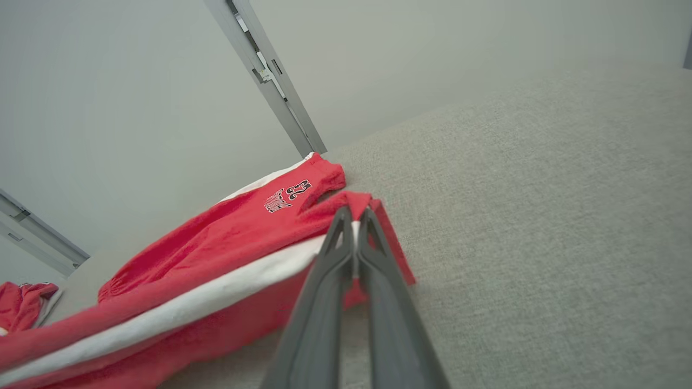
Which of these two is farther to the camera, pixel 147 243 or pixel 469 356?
pixel 147 243

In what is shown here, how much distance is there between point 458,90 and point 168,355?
2.337ft

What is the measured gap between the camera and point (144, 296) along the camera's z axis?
0.430ft

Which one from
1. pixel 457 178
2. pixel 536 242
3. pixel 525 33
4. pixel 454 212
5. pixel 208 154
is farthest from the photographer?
pixel 208 154

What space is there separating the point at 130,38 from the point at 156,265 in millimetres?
575

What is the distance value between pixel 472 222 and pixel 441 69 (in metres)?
0.542

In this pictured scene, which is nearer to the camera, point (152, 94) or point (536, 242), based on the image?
point (536, 242)

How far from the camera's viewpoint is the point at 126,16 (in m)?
0.556

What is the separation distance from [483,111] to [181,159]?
76.7 centimetres

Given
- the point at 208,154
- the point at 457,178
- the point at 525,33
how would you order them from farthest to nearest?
the point at 208,154 > the point at 525,33 > the point at 457,178

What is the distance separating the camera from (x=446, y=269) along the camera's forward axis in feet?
0.583

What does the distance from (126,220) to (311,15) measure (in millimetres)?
874

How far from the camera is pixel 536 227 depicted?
0.175 metres

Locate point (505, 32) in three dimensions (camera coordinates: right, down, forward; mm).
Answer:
(353, -355, 576)

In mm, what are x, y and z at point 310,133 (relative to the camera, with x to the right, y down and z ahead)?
(-93, -159, 713)

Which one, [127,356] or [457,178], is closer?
[127,356]

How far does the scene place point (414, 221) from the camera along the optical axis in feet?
0.720

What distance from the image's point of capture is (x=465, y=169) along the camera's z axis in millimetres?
245

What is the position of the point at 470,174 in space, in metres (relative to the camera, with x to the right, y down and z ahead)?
(0.112, -0.017, 0.237)

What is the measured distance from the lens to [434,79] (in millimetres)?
633

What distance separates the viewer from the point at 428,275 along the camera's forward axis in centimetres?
17.9

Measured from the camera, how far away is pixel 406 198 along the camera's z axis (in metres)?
0.244

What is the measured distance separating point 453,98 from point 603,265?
1.960ft
